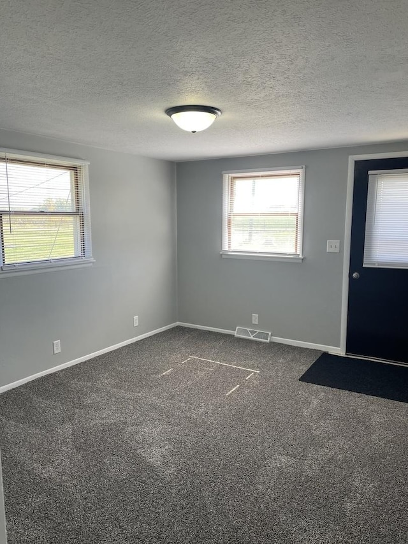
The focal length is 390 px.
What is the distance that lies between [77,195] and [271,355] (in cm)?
267

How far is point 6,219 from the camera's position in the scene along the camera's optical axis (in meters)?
3.29

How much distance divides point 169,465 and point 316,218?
9.82 ft

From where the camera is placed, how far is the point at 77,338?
4.01 m

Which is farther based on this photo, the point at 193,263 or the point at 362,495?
the point at 193,263

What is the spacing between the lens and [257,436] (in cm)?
270

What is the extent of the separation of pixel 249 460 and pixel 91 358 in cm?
231

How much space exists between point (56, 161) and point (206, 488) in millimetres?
3054

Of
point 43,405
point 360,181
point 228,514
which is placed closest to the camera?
point 228,514

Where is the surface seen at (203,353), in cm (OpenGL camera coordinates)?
(0, -91, -433)

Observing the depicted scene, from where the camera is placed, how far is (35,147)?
3467mm

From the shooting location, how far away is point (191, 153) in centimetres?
441

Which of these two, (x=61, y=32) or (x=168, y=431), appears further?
(x=168, y=431)

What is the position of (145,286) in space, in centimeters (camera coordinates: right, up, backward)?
(-74, -18, -485)

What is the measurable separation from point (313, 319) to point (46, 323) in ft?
9.32

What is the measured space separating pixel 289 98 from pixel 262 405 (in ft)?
7.46

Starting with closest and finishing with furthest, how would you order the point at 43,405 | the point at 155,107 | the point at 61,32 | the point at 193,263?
1. the point at 61,32
2. the point at 155,107
3. the point at 43,405
4. the point at 193,263

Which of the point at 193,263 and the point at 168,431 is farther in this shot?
the point at 193,263

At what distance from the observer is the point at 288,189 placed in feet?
14.6

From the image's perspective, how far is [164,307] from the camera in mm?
5199

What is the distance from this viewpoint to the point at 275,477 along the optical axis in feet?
7.47

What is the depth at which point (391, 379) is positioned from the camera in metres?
3.62

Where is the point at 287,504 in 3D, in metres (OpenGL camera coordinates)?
(0.45, -1.24, -2.06)
